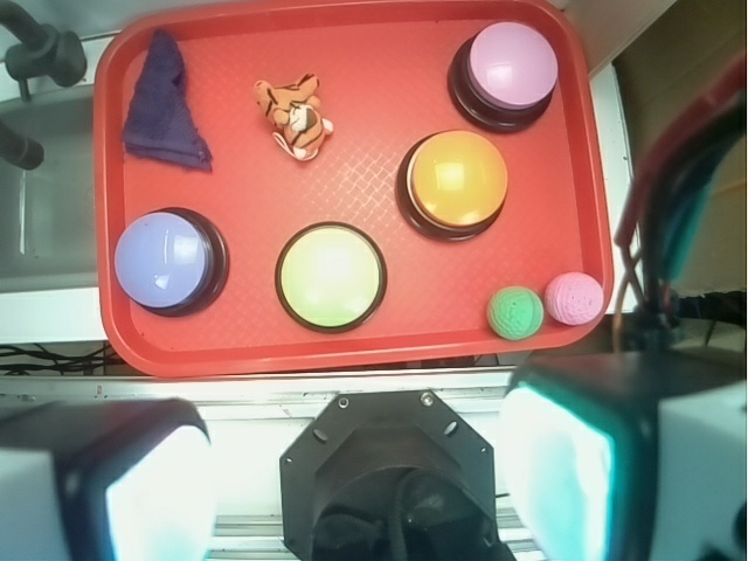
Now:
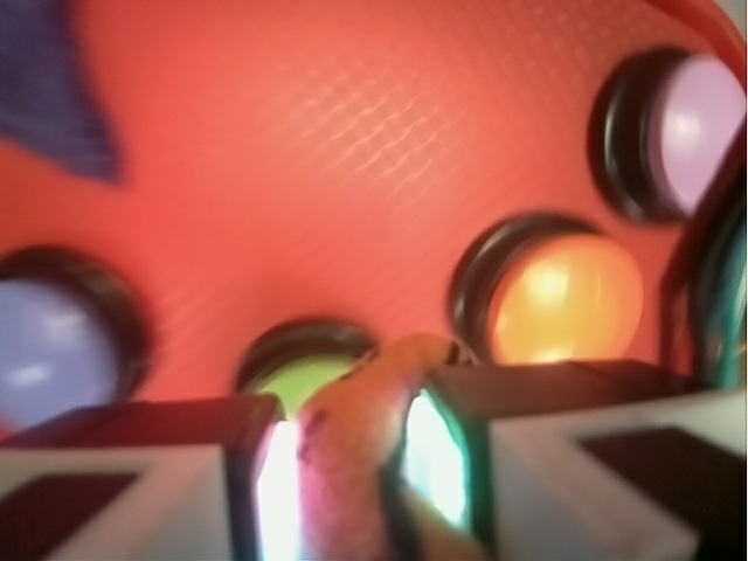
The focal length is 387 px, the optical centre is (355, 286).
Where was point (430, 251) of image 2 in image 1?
[395, 179]
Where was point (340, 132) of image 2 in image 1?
[332, 129]
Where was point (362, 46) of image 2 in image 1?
[335, 89]
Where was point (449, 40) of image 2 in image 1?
[375, 77]
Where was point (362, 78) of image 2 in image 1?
[338, 103]
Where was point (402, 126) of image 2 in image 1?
[362, 120]
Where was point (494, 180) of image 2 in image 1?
[419, 135]
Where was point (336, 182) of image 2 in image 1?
[335, 153]
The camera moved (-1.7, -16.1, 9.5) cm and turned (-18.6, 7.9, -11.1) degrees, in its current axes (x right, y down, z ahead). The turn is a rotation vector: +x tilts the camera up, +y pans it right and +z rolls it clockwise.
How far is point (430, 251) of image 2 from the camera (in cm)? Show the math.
Match in image 1: (395, 179)
Lens distortion: small
Corrected for the turn = (395, 179) rotated by (18.6, -7.9, 11.1) degrees = (380, 34)
Disparity in y = 34 − 251 = -217 px
Pixels from centre = 34 − 286 = -252 px
Depth = (focal length × move down − pixels from centre × move ahead) ÷ disparity = (387 × (-16.1) − (-252) × 9.5) ÷ (-217) = (-6230.7 − (-2394)) ÷ (-217) = -3836.7 ÷ (-217) = 17.7 cm
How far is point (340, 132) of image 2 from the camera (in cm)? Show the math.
Match in image 1: (332, 129)
Lens distortion: small
Corrected for the turn = (332, 129) rotated by (18.6, -7.9, 11.1) degrees = (319, -58)
Disparity in y = -58 − 132 = -190 px
Pixels from centre = -58 − 286 = -344 px
Depth = (focal length × move down − pixels from centre × move ahead) ÷ disparity = (387 × (-16.1) − (-344) × 9.5) ÷ (-190) = (-6230.7 − (-3268)) ÷ (-190) = -2962.7 ÷ (-190) = 15.6 cm
